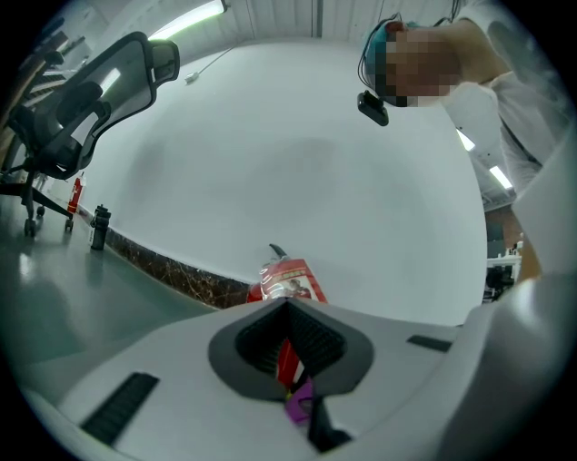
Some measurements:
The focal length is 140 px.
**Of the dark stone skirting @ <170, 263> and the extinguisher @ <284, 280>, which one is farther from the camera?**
dark stone skirting

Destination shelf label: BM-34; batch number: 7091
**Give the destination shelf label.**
BM-34

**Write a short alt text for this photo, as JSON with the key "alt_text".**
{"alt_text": "Fisheye view from a gripper facing a white wall, with an office chair on the left and a person leaning in from the upper right."}

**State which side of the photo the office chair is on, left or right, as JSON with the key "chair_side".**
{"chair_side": "left"}

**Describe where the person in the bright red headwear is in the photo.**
The person at the upper right is wearing blue headwear, not red.

